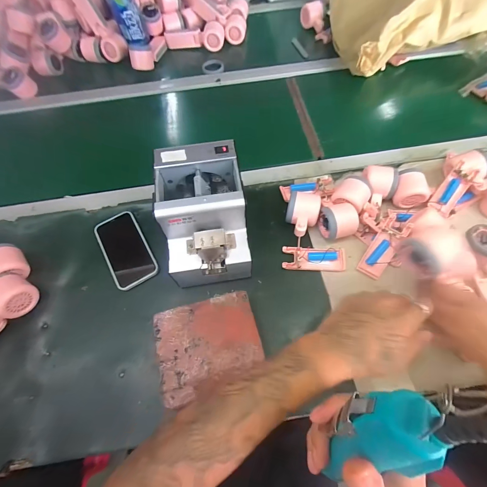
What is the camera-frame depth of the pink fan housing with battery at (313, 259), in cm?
47.3
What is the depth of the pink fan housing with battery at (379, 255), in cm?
45.6
